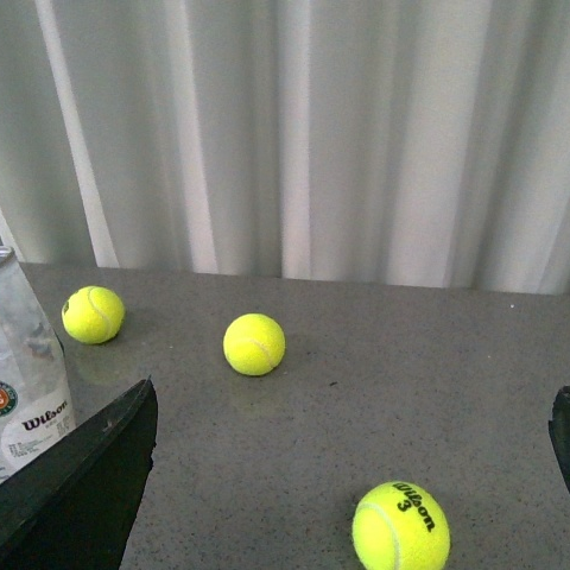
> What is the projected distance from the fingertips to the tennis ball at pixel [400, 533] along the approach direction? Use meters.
0.105 meters
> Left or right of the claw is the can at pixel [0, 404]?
Left
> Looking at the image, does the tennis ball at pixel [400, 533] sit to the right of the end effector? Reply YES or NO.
YES
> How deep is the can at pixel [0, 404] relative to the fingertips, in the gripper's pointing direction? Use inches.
5.8 inches
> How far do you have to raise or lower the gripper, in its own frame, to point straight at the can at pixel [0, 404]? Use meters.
0.145 meters down
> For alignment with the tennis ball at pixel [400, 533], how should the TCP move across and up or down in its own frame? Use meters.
0.051 meters to the right and 0.213 meters down
